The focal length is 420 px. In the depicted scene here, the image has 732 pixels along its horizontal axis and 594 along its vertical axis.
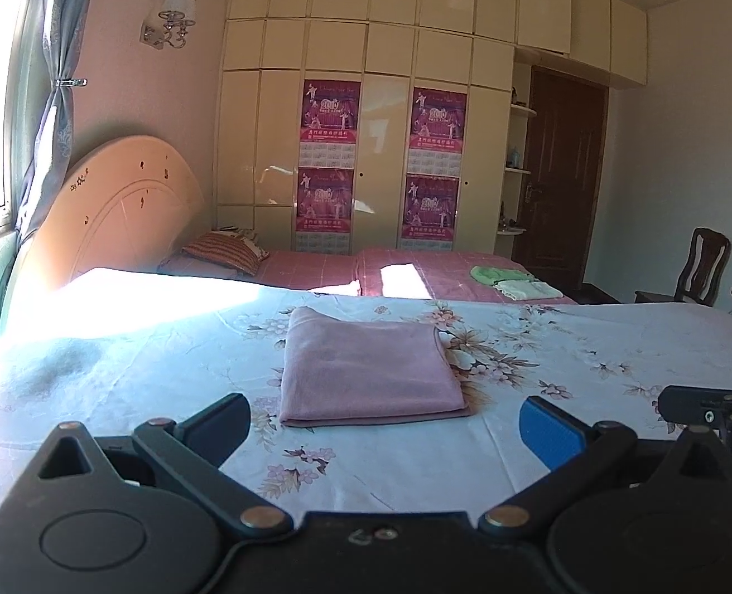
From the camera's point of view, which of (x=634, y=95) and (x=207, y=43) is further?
(x=634, y=95)

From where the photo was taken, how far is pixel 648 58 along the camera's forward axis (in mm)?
2422

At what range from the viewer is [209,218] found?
2492 mm

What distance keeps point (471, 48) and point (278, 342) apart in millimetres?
2675

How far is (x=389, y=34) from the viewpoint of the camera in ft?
7.875

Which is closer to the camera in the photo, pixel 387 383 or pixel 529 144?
pixel 387 383

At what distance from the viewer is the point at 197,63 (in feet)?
6.581

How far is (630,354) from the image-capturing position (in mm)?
690

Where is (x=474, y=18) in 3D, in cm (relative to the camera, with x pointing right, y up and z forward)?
(73.0, 196.2, 236.1)

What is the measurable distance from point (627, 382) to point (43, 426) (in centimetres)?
87.0

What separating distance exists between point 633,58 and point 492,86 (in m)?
1.374

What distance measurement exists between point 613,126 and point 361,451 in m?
3.813

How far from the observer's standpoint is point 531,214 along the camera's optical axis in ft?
10.937

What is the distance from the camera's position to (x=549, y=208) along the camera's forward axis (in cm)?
332.7

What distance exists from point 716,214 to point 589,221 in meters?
1.442

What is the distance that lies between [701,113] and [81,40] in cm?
340.8

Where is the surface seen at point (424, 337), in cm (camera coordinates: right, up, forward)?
(9.5, -6.6, 67.0)

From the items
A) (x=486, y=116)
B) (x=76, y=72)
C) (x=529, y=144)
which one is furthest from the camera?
(x=529, y=144)

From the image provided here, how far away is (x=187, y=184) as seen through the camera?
206.1cm

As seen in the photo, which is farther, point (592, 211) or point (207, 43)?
point (592, 211)

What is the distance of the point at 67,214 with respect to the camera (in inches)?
40.20

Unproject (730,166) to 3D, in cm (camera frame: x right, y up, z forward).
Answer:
(231.7, 85.9, 178.9)

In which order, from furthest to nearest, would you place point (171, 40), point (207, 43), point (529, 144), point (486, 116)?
point (529, 144) → point (486, 116) → point (207, 43) → point (171, 40)
